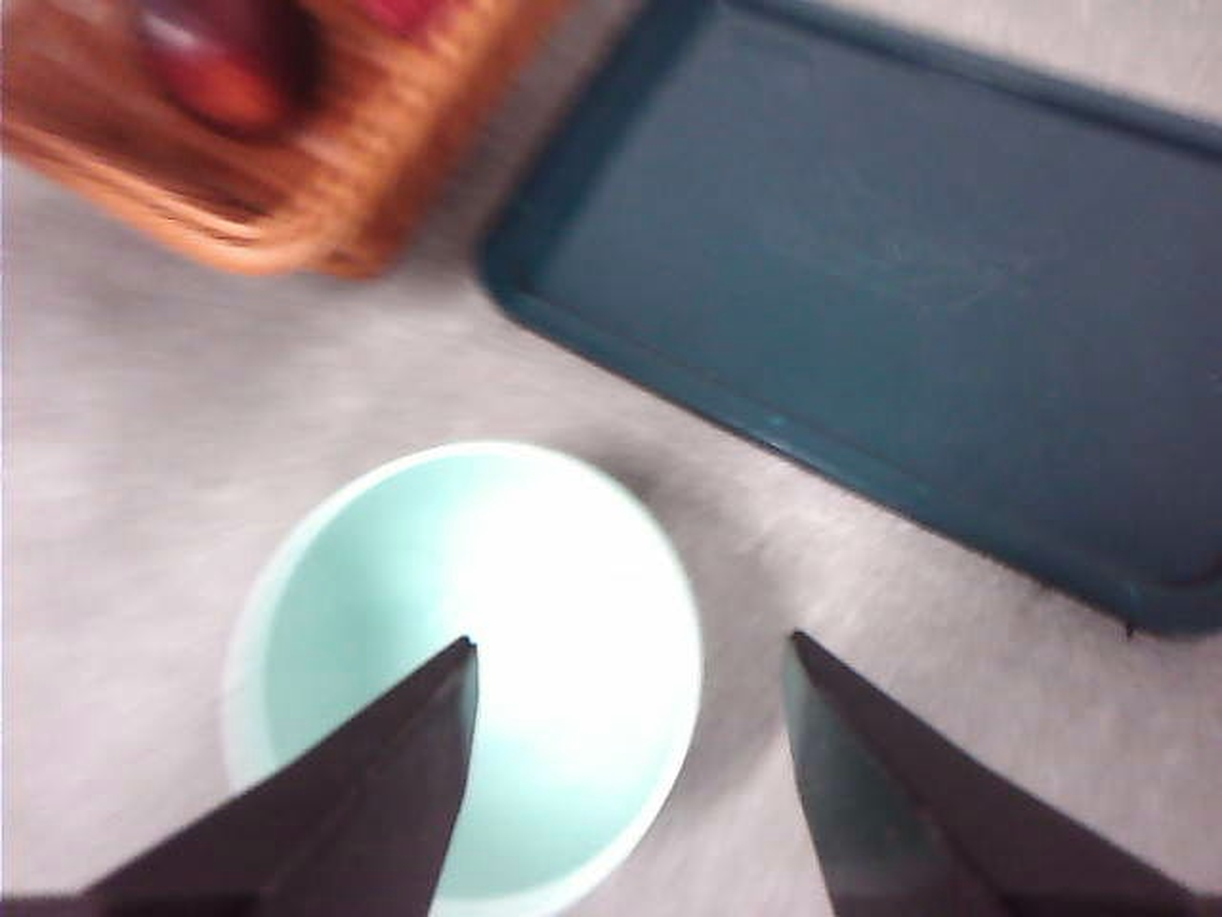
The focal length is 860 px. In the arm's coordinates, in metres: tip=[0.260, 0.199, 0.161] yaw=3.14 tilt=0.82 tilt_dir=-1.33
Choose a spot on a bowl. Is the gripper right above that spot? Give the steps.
Bowl: at (554, 650)
Going straight down, the gripper lands at: (743, 750)
Gap right in the picture: about -0.056 m
Gap up in the picture: about 0.030 m
Picture right, in the arm's axes = (cos(yaw), sin(yaw)) = (cos(3.14), sin(3.14)) = (-1.000, 0.002)
Picture up, in the arm's axes = (-sin(yaw), cos(yaw)) = (-0.002, -1.000)
Move = gap right * picture right + gap up * picture up = -0.056 * (-1.000, 0.002) + 0.030 * (-0.002, -1.000) = (0.056, -0.030) m
New position = tip + move = (0.260, 0.199) + (0.056, -0.030) = (0.316, 0.169) m
Distance to move = sqrt(0.056^2 + (-0.030)^2) = 0.064 m
Lined up (within 0.02 m)? 0.064 >= 0.02, so no
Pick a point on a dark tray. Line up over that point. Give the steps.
Dark tray: at (898, 287)
Going straight down, the gripper lands at: (743, 750)
Gap right in the picture: about 0.058 m
Gap up in the picture: about 0.140 m
Picture right, in the arm's axes = (cos(yaw), sin(yaw)) = (cos(3.14), sin(3.14)) = (-1.000, 0.002)
Picture up, in the arm's axes = (-sin(yaw), cos(yaw)) = (-0.002, -1.000)
Move = gap right * picture right + gap up * picture up = 0.058 * (-1.000, 0.002) + 0.140 * (-0.002, -1.000) = (-0.058, -0.140) m
New position = tip + move = (0.260, 0.199) + (-0.058, -0.140) = (0.202, 0.059) m
Distance to move = sqrt((-0.058)^2 + (-0.140)^2) = 0.152 m
Already lined up (within 0.02 m)? 0.152 >= 0.02, so no
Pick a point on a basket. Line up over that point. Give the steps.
Basket: at (287, 172)
Going straight down, the gripper lands at: (743, 750)
Gap right in the picture: about -0.162 m
Gap up in the picture: about 0.213 m
Picture right, in the arm's axes = (cos(yaw), sin(yaw)) = (cos(3.14), sin(3.14)) = (-1.000, 0.002)
Picture up, in the arm's axes = (-sin(yaw), cos(yaw)) = (-0.002, -1.000)
Move = gap right * picture right + gap up * picture up = -0.162 * (-1.000, 0.002) + 0.213 * (-0.002, -1.000) = (0.162, -0.213) m
New position = tip + move = (0.260, 0.199) + (0.162, -0.213) = (0.422, -0.014) m
Distance to move = sqrt(0.162^2 + (-0.213)^2) = 0.268 m
Already lined up (within 0.02 m)? 0.268 >= 0.02, so no
